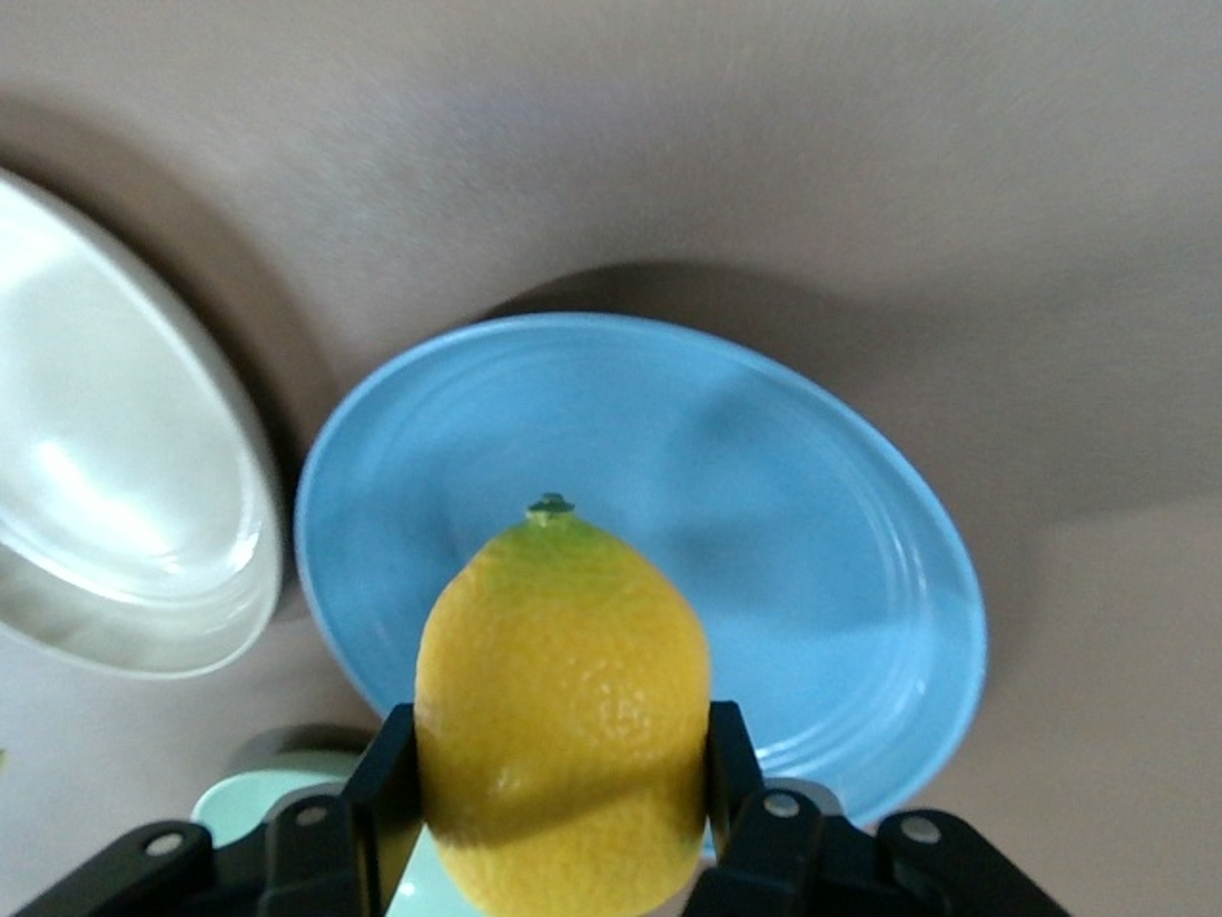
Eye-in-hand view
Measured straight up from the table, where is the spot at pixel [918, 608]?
roughly 0.6 inches

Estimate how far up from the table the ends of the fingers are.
roughly 3.2 inches

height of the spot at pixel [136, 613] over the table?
roughly 0.6 inches

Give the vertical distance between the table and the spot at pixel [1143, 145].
roughly 0.0 inches

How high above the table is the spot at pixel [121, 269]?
roughly 0.7 inches

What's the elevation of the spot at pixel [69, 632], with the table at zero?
roughly 1.0 inches

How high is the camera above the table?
roughly 7.4 inches

